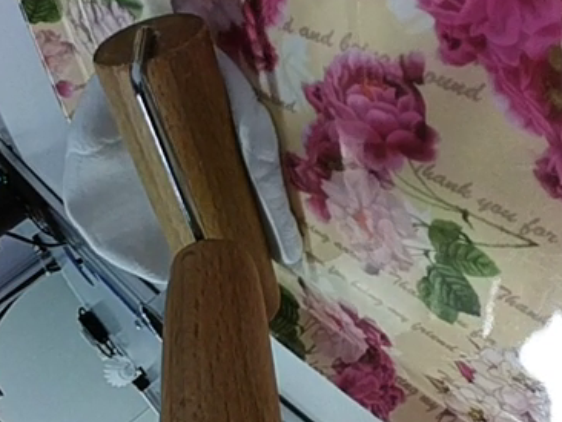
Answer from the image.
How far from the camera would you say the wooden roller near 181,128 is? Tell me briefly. I'd say 12.2 cm.
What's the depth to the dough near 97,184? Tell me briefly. That's 15.3 cm.
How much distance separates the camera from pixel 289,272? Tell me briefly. Somewhere near 19.9 cm.
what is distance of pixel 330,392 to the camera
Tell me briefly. About 25.5 cm from the camera.
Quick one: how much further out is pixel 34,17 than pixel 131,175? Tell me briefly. It's 6.2 cm deeper.
